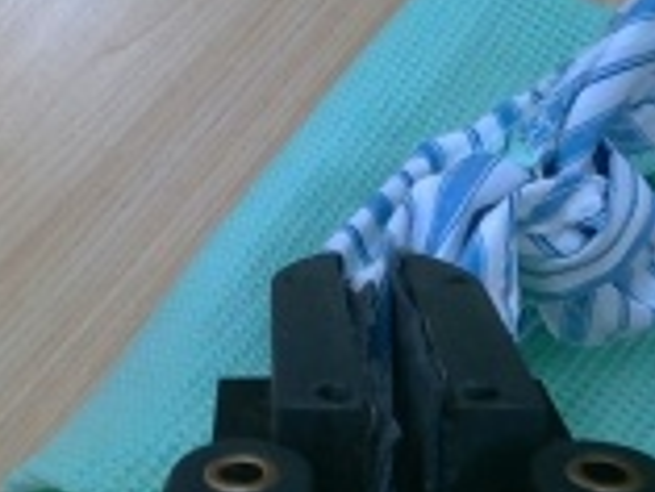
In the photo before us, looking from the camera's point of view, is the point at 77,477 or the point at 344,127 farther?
the point at 344,127

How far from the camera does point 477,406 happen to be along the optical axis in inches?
2.94

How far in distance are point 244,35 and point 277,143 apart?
39 mm

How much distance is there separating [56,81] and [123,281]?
0.067 meters

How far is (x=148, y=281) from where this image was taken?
209mm

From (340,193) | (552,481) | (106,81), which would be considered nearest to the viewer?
(552,481)

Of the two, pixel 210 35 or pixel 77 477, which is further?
pixel 210 35

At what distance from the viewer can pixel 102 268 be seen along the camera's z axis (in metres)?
0.211

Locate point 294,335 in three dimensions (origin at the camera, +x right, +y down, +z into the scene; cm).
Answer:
(-0.3, 0.9, 9.0)

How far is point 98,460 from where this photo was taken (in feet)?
0.538

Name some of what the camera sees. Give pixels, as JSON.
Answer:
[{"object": "striped cloth", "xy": [590, 198]}]

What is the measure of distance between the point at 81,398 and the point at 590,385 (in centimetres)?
10.7

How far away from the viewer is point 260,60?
0.241m

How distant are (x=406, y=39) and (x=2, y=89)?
11.1cm

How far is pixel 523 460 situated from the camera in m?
0.076

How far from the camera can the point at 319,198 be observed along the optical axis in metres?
0.192

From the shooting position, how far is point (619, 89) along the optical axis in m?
0.146

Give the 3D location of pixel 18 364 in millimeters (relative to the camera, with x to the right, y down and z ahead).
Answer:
(-70, 27, 200)
